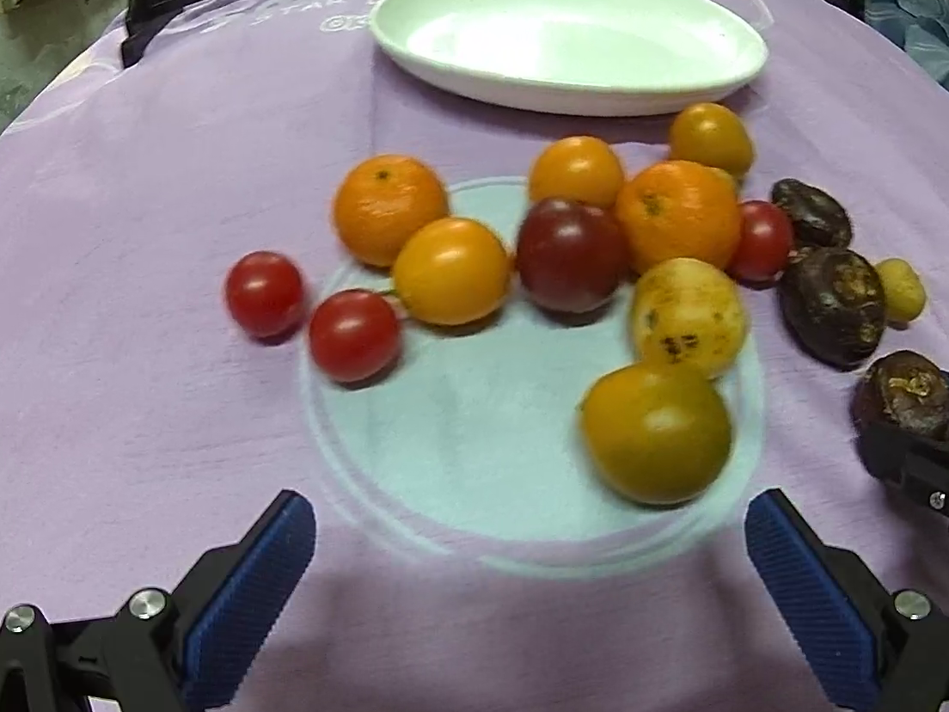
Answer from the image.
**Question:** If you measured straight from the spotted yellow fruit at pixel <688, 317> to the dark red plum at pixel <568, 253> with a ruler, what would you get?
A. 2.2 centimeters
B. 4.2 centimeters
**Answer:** B. 4.2 centimeters

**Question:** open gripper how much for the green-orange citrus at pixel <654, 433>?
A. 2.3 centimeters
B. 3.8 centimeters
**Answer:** B. 3.8 centimeters

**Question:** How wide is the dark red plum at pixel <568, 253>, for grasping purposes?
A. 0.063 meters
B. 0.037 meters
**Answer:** B. 0.037 meters

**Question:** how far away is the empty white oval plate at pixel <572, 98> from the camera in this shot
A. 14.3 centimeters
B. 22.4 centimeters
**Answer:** B. 22.4 centimeters

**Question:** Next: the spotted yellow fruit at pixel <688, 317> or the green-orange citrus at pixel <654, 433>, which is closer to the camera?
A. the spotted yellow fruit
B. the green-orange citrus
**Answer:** B. the green-orange citrus

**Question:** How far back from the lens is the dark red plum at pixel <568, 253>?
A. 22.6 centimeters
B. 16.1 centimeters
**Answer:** B. 16.1 centimeters

